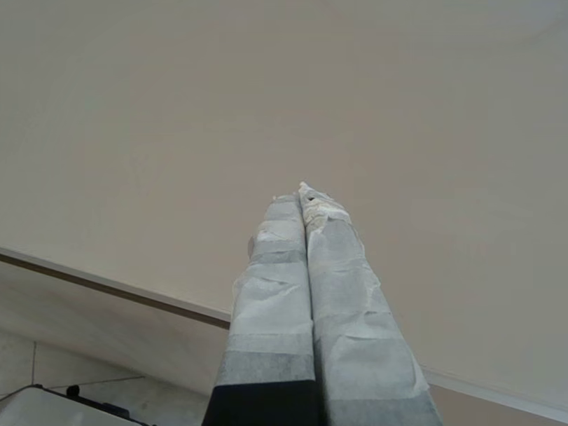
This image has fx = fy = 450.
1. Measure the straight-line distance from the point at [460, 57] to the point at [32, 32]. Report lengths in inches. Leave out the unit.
10.1
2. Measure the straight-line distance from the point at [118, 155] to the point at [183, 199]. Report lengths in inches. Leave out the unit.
1.7
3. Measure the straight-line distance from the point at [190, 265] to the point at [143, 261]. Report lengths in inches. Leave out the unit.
0.9
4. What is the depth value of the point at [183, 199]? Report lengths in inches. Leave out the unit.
9.2
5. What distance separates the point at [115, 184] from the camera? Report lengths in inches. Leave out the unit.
9.2
